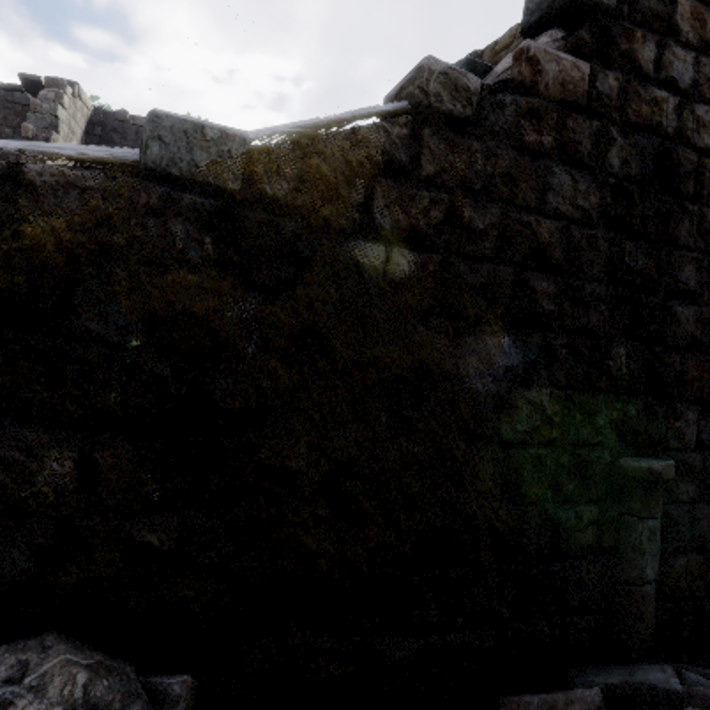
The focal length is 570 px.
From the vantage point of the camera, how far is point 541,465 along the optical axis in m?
4.01

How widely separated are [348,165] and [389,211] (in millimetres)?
380

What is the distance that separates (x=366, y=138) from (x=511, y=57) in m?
1.49

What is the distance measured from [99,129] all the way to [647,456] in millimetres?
21364

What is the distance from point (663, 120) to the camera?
4113mm

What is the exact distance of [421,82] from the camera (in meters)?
3.52

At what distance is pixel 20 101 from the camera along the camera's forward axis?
19882mm

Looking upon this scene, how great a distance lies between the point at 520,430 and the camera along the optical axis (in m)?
4.00

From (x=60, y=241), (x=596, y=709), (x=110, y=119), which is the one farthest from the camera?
(x=110, y=119)

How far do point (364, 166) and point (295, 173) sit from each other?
434 mm

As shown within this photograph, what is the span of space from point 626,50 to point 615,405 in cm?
278

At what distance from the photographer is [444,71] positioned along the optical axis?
11.6ft

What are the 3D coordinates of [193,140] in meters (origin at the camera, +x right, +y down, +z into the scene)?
(-0.89, -1.21, 3.20)

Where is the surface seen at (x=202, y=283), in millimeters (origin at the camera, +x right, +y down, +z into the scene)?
(-831, -417, 3271)

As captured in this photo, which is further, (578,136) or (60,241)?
(578,136)

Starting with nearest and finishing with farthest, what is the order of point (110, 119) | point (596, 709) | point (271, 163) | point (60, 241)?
point (60, 241) < point (271, 163) < point (596, 709) < point (110, 119)

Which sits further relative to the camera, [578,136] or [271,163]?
[578,136]

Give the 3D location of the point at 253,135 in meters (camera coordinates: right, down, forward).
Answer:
(-0.61, -1.36, 3.47)

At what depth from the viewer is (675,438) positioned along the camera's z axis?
4472 millimetres

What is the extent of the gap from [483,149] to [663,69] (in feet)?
6.04

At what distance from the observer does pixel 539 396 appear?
4.03m

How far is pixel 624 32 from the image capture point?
12.9 ft
